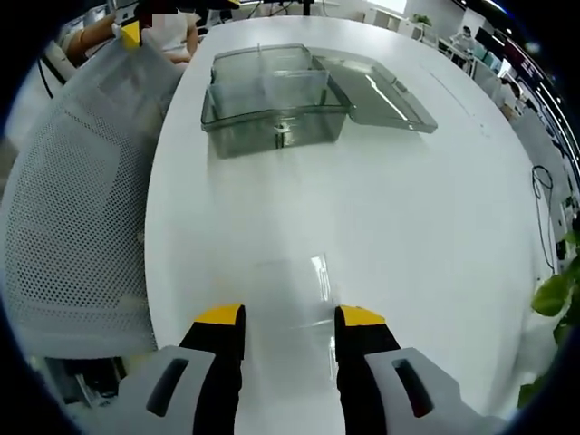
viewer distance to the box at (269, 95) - 15 cm
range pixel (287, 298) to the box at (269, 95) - 18 cm
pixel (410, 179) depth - 16 cm
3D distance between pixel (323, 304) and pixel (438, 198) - 15 cm
